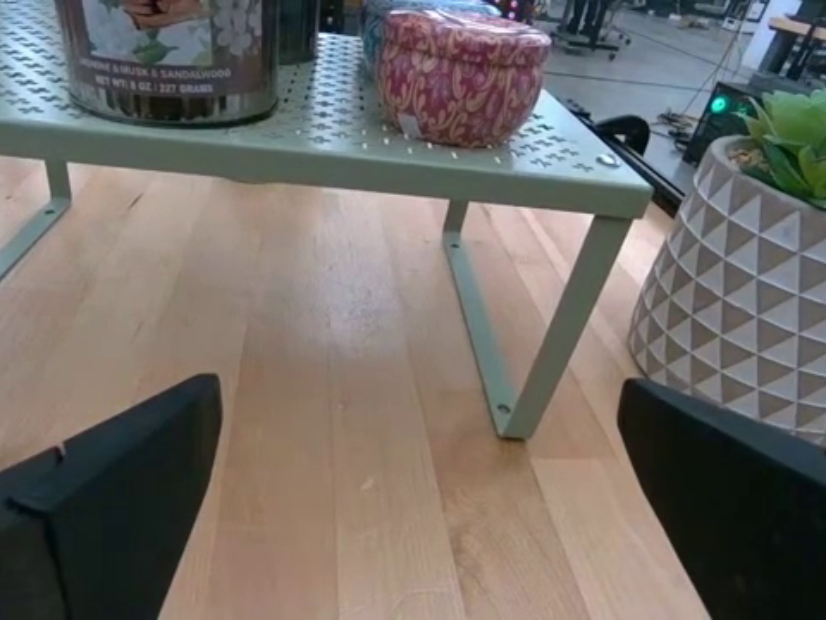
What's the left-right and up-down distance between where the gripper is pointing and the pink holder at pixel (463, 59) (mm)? right by 18, then up by 69
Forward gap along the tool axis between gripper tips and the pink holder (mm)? 106
